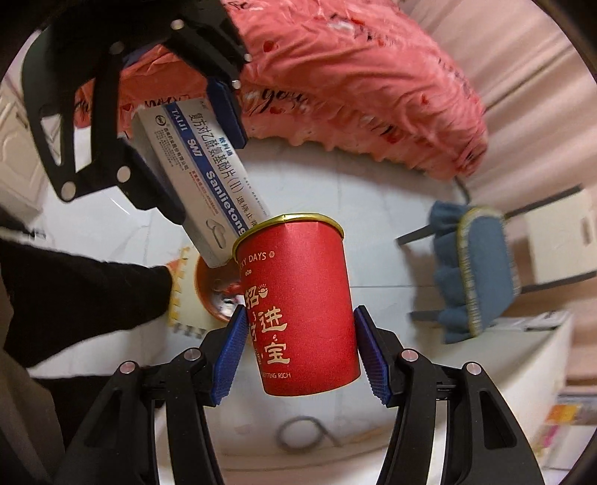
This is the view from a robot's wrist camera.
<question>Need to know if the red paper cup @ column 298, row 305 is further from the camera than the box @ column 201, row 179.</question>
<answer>No.</answer>
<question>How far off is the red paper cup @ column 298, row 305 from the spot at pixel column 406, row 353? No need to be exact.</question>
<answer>5 centimetres.</answer>
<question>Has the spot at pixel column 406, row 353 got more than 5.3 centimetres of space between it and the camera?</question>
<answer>Yes.</answer>
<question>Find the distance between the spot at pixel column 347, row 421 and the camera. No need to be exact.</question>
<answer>77 centimetres.</answer>
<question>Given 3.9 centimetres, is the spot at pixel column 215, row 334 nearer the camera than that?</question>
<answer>No.</answer>
